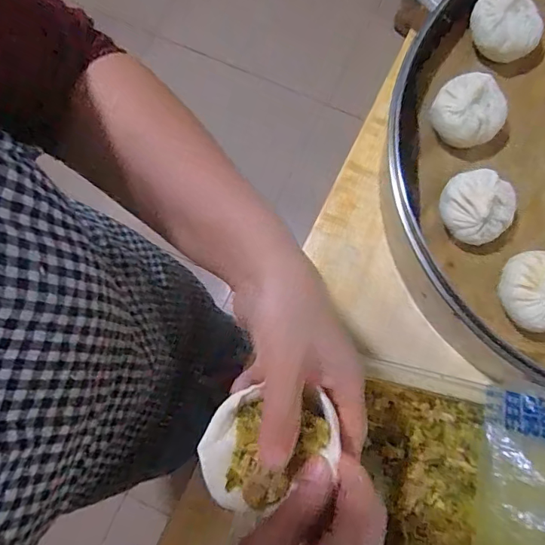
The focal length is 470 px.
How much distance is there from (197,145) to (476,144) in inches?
9.32

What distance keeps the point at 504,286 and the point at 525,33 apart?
22.2 centimetres

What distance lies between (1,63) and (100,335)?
169 mm

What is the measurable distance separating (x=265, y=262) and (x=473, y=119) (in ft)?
0.773

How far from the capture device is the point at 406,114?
41.1 centimetres

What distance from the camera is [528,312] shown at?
0.339m

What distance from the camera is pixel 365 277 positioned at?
462 millimetres

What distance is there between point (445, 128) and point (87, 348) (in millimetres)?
317

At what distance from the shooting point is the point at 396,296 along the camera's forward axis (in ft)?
1.460

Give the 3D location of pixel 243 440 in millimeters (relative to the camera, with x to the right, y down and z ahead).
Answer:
(-14, 93, 269)

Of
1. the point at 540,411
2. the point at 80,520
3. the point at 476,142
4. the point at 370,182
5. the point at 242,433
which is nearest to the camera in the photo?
the point at 242,433

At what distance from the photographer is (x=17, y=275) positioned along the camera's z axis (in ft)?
0.768

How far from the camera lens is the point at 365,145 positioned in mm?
492

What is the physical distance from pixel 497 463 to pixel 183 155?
0.285 m

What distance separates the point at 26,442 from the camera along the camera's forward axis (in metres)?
0.245

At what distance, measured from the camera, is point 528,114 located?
1.305 ft

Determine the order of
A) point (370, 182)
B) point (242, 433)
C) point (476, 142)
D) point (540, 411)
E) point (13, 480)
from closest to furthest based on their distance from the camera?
point (13, 480) < point (242, 433) < point (540, 411) < point (476, 142) < point (370, 182)

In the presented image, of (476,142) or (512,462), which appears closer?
(512,462)

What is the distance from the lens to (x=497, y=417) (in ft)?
1.030

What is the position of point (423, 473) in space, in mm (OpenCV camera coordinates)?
(119, 155, 352)

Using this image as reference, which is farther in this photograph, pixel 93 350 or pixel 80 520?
pixel 80 520

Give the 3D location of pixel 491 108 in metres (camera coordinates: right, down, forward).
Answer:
(0.184, -0.137, 0.370)
